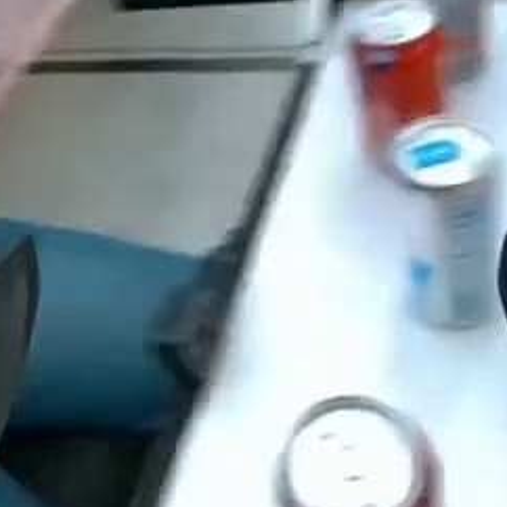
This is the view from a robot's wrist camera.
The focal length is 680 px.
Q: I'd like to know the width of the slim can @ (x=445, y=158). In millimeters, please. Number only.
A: 45
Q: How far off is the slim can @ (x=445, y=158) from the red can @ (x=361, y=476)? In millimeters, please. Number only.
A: 161
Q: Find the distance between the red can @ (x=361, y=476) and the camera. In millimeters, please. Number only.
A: 267
